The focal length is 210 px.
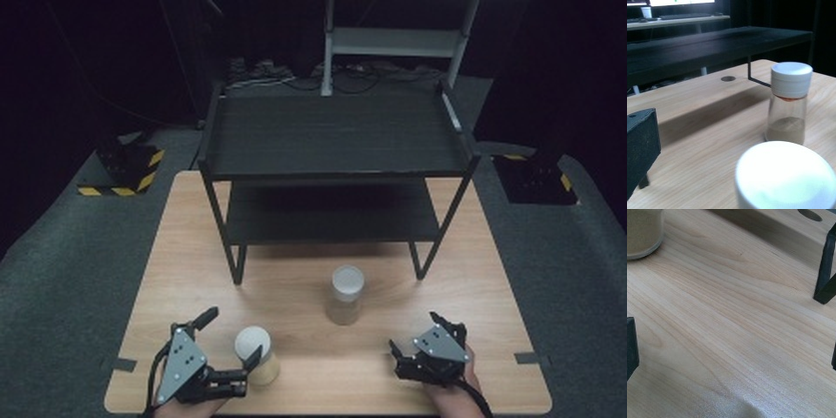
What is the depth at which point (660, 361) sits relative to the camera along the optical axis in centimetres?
12.6

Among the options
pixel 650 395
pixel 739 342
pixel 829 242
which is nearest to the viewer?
pixel 650 395

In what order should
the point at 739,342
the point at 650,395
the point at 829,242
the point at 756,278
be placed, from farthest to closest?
1. the point at 829,242
2. the point at 756,278
3. the point at 739,342
4. the point at 650,395

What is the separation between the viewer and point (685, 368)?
0.13 metres

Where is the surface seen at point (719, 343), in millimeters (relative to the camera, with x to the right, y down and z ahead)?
(-8, 21, 149)

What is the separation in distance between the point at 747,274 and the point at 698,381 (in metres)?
0.12

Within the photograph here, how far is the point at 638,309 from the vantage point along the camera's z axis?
0.14m

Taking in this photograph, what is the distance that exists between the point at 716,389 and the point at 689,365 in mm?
22

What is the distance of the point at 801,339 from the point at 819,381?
3.5 cm

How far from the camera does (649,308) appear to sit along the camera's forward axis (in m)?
0.15

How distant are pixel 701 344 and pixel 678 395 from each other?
1.48 inches

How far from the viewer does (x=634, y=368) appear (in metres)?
0.09

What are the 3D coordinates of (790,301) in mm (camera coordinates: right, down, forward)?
(57, -11, 204)

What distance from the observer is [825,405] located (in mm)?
144

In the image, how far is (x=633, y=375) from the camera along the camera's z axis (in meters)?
0.12

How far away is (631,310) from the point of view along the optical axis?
0.467 ft

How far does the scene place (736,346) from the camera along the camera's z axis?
0.498 feet

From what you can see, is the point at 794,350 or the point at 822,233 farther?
the point at 822,233

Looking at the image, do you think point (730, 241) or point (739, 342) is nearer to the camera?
point (739, 342)

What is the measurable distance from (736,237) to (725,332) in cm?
14.6

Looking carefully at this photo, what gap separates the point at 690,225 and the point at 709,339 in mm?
158

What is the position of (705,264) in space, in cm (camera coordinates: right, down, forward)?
(-2.5, -4.8, 20.2)

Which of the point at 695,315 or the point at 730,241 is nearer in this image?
the point at 695,315
